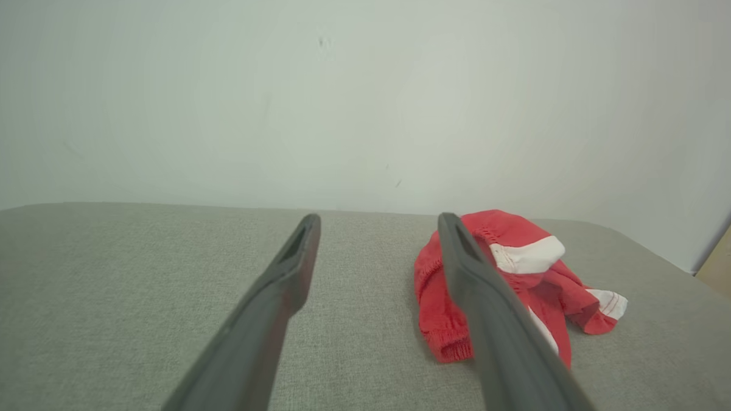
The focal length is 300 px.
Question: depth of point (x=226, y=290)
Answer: The depth is 11.1 in.

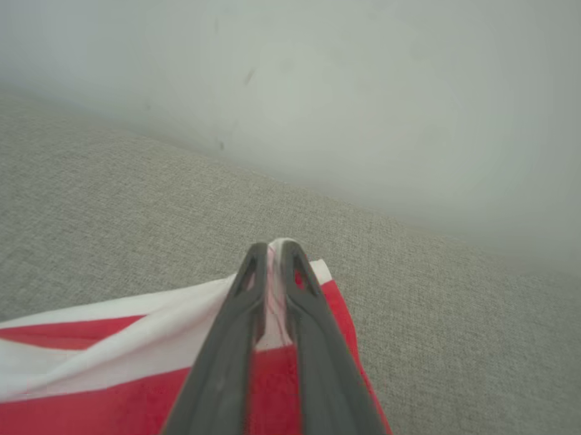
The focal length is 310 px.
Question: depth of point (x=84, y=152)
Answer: The depth is 7.4 in.

